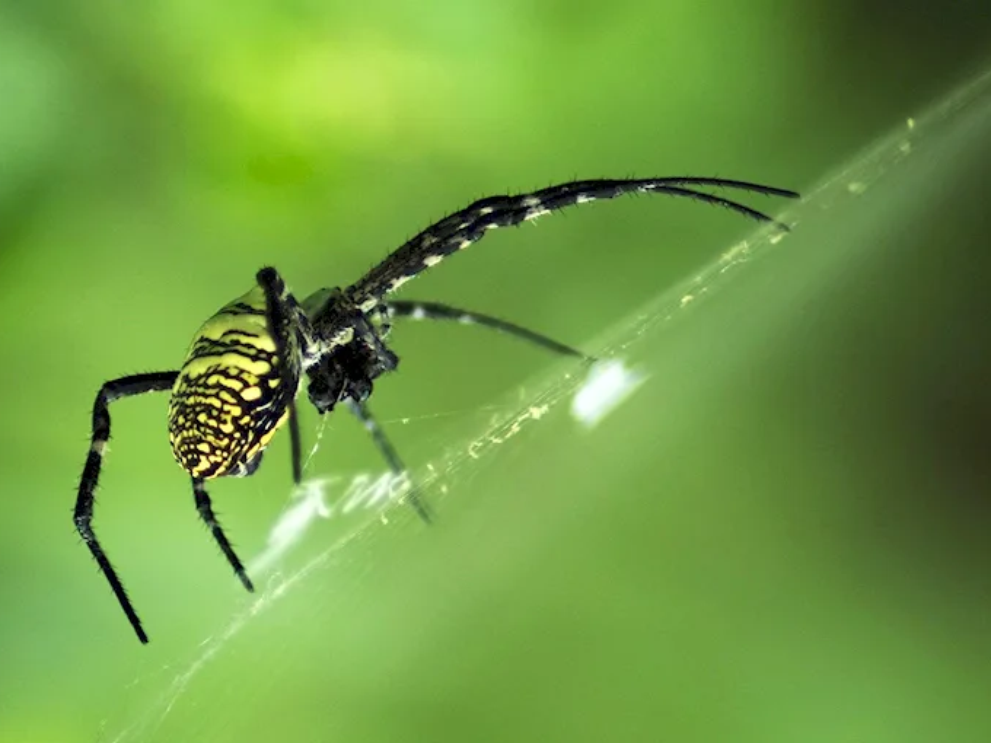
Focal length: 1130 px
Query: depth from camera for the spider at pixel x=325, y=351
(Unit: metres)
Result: 0.083
